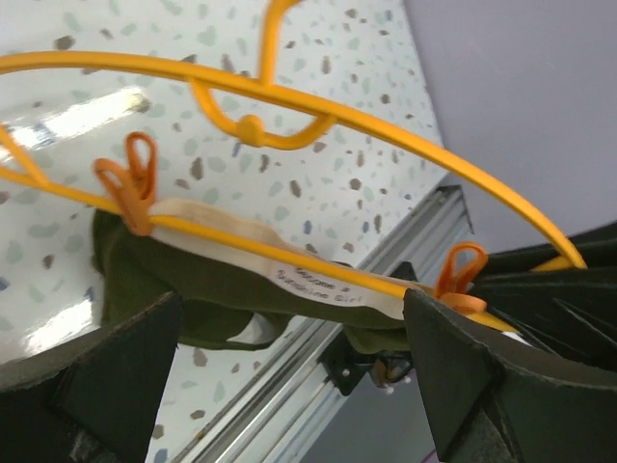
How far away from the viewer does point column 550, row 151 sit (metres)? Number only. 0.527
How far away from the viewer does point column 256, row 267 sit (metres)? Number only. 0.228
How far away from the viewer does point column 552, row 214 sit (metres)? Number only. 0.573
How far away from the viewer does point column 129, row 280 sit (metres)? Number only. 0.248
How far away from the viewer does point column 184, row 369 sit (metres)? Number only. 0.333
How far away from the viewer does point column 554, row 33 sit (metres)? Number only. 0.453
